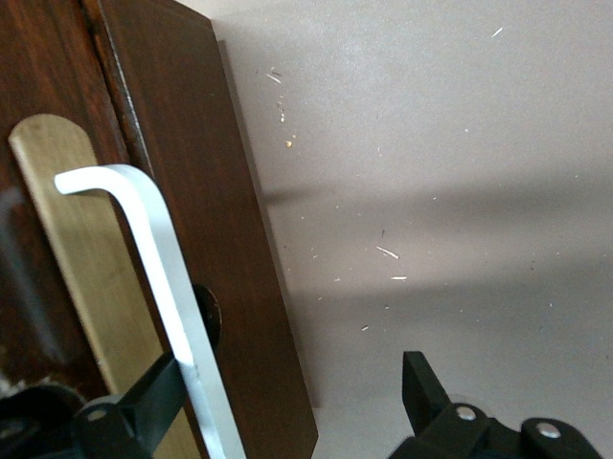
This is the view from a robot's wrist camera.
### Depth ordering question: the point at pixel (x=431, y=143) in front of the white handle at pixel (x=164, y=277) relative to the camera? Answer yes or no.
no

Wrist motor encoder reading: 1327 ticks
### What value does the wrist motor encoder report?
The wrist motor encoder reports 1327 ticks.

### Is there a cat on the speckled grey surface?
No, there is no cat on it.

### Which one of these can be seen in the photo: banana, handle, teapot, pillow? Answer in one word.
Handle

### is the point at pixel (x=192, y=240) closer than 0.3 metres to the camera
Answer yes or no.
yes

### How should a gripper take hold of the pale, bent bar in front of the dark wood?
Close the fingers around the long straight part of the bar and pull gently.

